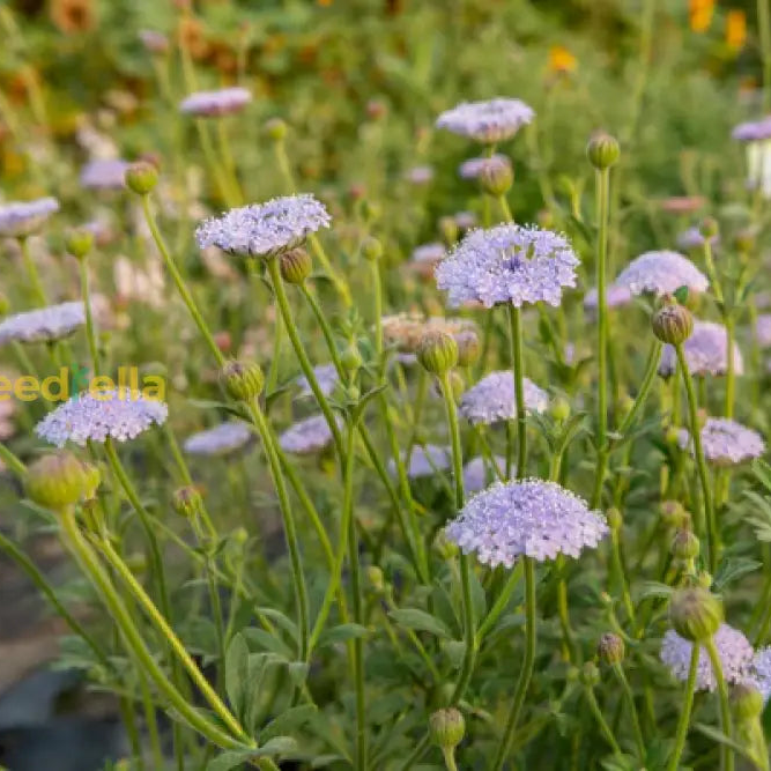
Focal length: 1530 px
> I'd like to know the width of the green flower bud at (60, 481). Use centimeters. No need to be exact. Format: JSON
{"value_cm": 2}
